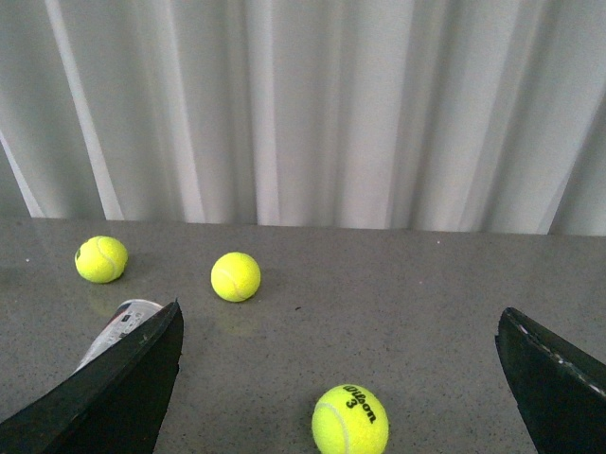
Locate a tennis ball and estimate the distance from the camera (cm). (349, 420), 31.3cm
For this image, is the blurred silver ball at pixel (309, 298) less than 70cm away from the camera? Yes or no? I can't spot any blurred silver ball.
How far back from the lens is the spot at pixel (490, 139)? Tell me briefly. About 63.4cm.
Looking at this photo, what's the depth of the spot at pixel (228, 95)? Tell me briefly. Maybe 61.7cm.
